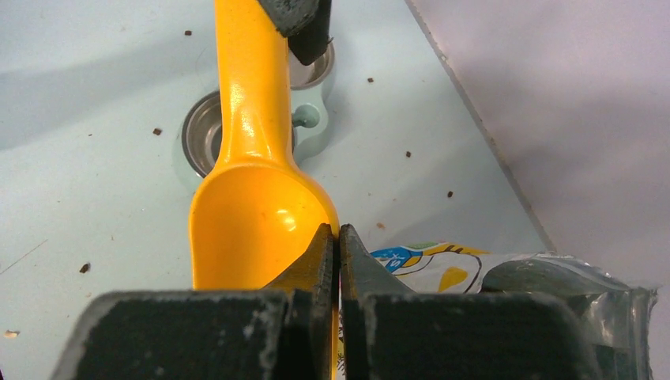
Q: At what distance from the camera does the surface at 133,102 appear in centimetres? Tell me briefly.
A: Somewhere near 44 cm.
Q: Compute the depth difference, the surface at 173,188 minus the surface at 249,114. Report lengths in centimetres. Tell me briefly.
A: Just about 32 cm.
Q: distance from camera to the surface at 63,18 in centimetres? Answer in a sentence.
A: I'd say 45 cm.
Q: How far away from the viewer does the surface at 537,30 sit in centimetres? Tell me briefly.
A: Roughly 47 cm.
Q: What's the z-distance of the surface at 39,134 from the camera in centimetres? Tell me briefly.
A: 40 cm from the camera.
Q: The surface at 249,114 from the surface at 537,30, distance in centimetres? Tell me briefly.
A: Looks like 51 cm.
